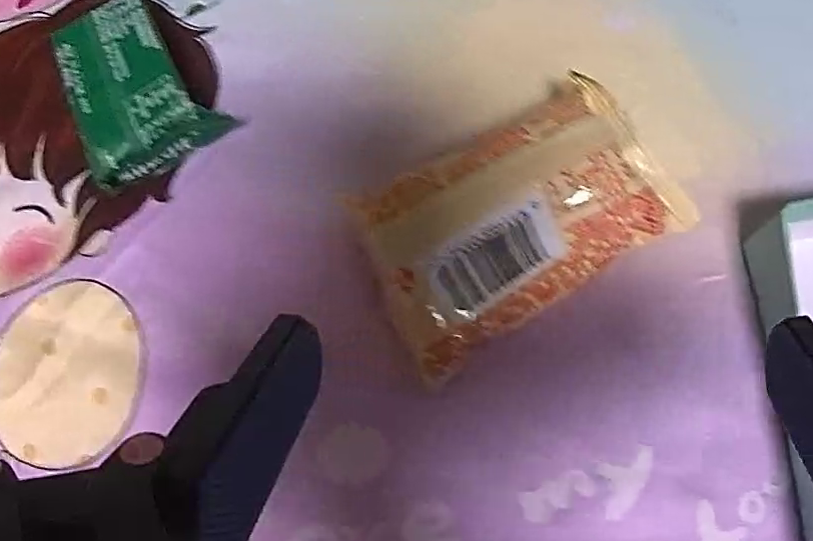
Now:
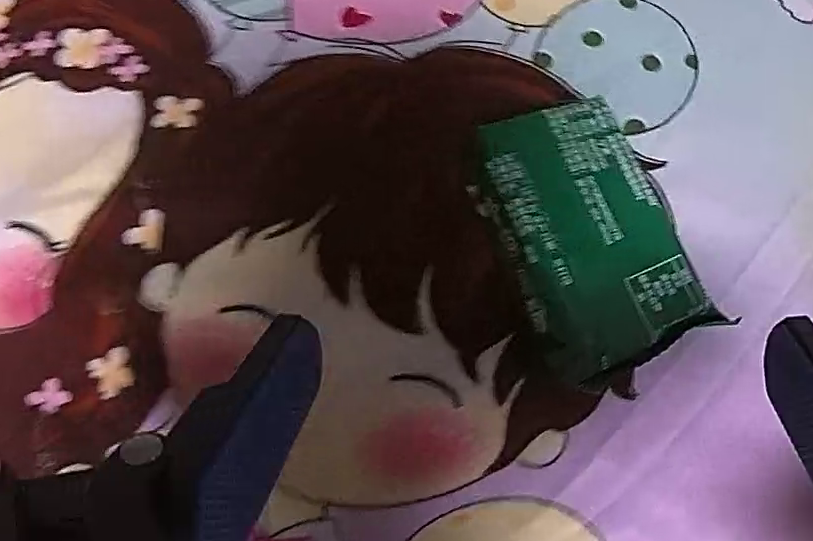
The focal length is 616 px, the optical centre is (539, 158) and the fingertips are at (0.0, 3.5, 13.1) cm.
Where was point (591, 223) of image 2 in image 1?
[108, 70]
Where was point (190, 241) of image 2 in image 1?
out of view
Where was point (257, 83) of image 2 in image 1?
out of view
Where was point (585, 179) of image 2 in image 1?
[110, 44]
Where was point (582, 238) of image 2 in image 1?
[100, 81]
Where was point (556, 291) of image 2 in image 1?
[80, 119]
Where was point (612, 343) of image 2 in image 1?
[112, 146]
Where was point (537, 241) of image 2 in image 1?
[73, 91]
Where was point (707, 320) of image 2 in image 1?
[206, 121]
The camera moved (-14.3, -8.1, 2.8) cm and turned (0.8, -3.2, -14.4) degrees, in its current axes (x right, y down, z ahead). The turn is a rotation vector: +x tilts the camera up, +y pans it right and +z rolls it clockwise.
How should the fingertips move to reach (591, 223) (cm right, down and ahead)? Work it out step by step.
Match in image 1: (108, 70)
Lens distortion: too large to triangulate
Depth by eye ≈ 15.9 cm
Right of the camera = (x - centre x) · depth / focal length = (591 - 539) · 15.9 / 616 = 1.3 cm
Down from the camera = (y - centre y) · depth / focal length = (223 - 158) · 15.9 / 616 = 1.7 cm
From the fingertips = (right, down, depth) - fingertips = (1.3, 1.7, 15.9) - (0.0, 3.5, 13.1) = (1.3, -1.8, 2.8) cm
Is that point where the fingertips would close? no
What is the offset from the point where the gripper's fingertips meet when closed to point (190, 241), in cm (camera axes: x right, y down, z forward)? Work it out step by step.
Match in image 1: out of view, so can't triangulate
Depth by eye ≈ 14.3 cm
Right of the camera ≈ -9.2 cm
Down from the camera ≈ 2.2 cm
From the fingertips = (right, down, depth) - fingertips = (-9.2, 2.2, 14.3) - (0.0, 3.5, 13.1) = (-9.2, -1.3, 1.2) cm
Is that point where the fingertips would close? no
